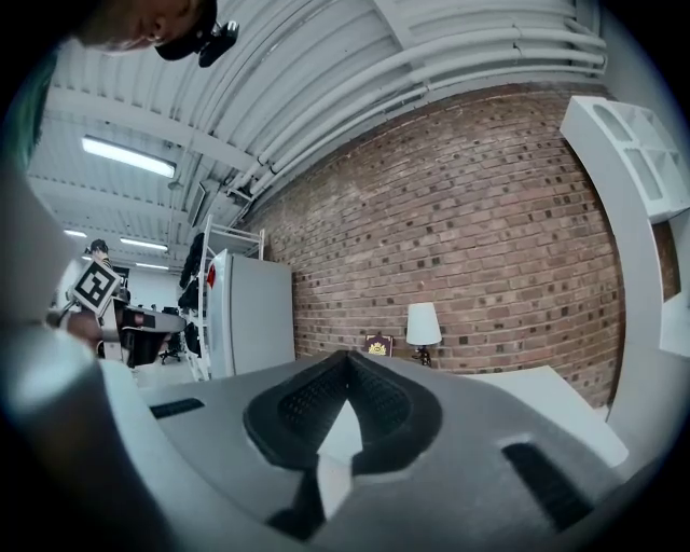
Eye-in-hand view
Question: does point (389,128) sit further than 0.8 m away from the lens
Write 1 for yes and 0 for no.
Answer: 1

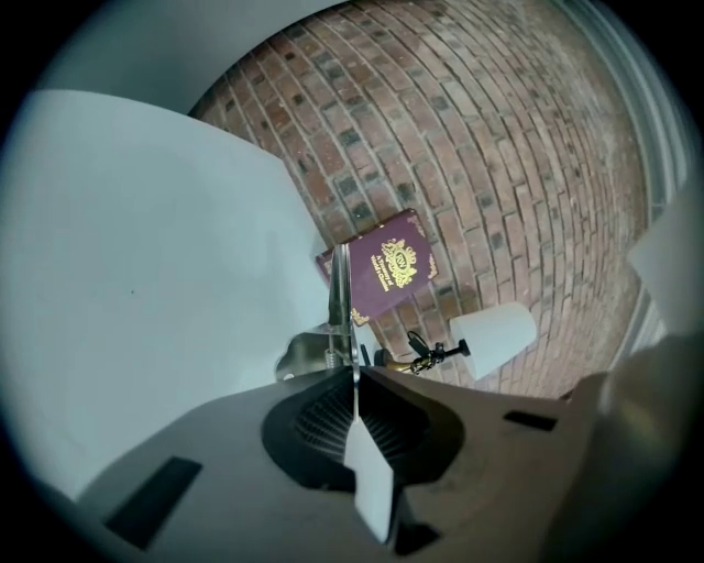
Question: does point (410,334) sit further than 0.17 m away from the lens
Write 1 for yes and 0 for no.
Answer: 1

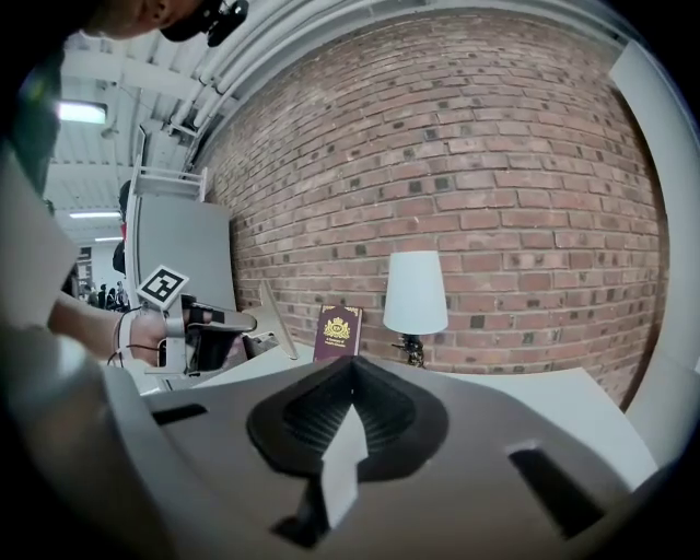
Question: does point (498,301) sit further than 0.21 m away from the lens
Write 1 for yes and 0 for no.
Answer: 1

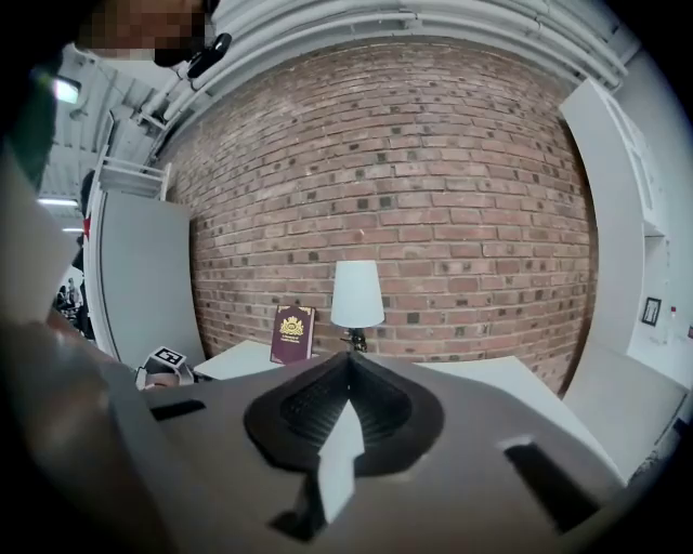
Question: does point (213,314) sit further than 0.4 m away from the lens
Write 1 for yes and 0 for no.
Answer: 1

